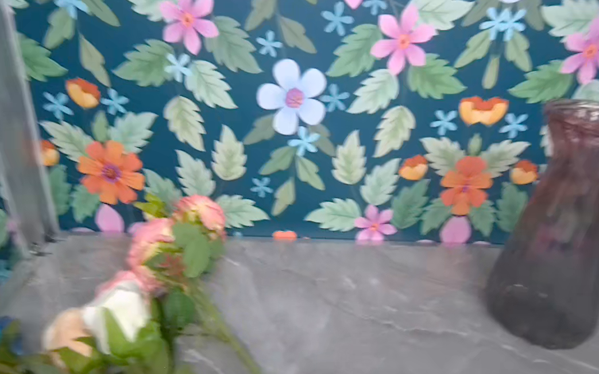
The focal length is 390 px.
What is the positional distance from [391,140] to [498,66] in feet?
0.51

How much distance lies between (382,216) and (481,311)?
0.17 meters

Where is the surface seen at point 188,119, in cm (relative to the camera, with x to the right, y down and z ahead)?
(-14.6, -8.3, 50.2)

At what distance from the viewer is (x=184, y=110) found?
49.7 cm

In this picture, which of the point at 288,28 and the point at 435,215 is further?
the point at 435,215

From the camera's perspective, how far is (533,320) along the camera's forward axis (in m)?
0.39

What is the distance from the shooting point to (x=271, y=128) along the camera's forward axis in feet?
1.66

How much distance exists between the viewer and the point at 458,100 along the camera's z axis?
496 mm

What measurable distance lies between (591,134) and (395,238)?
0.954 feet

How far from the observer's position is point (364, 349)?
37.9 centimetres

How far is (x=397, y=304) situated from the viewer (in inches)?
17.17

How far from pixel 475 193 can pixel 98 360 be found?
48.9cm

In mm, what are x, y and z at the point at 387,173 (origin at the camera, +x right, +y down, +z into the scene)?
(121, -17, 532)

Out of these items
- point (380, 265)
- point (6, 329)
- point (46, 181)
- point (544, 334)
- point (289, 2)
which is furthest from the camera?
point (46, 181)

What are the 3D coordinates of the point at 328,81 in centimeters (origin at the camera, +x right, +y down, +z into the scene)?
(3.6, -12.4, 48.4)

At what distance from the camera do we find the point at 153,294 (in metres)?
0.39

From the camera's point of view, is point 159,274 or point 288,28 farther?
point 288,28

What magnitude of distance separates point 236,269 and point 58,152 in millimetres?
287

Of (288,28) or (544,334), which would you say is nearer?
(544,334)

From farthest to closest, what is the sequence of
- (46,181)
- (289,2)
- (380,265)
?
(46,181)
(380,265)
(289,2)

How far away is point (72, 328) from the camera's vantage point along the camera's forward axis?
32.2 cm

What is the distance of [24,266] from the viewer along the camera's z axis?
465mm

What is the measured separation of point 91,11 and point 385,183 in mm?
420
